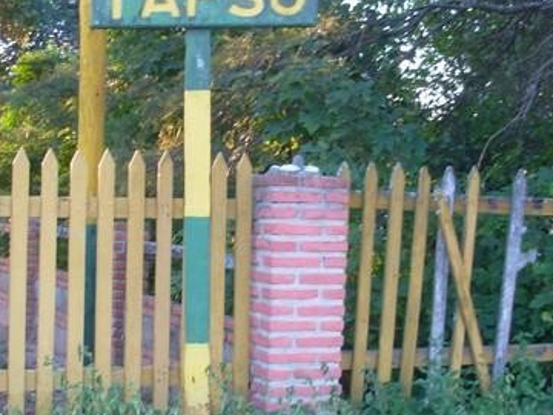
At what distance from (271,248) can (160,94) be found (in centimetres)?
295

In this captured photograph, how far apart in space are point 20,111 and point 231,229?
3.97 metres

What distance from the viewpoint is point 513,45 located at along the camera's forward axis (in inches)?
341

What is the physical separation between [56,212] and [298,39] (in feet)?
10.1

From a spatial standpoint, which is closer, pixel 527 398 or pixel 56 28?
pixel 527 398

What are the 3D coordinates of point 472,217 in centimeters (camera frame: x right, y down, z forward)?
(107, 6, 585)

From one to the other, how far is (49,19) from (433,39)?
10302mm

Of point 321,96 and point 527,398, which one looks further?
point 321,96

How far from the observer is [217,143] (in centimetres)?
813

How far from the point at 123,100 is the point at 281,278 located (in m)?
3.51

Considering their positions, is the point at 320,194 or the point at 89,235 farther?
the point at 89,235

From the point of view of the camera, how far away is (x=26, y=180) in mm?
4994

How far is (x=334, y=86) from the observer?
7231 millimetres

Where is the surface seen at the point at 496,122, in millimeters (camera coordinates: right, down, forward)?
(1731, -670, 8399)

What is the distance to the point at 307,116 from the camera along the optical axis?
7117mm

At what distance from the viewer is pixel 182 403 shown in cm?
504

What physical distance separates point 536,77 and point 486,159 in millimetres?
1305

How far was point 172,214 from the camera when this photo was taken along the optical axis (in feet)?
17.4

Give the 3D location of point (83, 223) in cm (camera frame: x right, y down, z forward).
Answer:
(-93, 8, 503)

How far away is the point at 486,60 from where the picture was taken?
344 inches

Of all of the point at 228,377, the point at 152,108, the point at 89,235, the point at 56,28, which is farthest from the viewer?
the point at 56,28

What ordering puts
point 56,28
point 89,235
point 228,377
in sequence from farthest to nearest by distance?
1. point 56,28
2. point 89,235
3. point 228,377

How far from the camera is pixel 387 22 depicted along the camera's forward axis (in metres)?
8.25
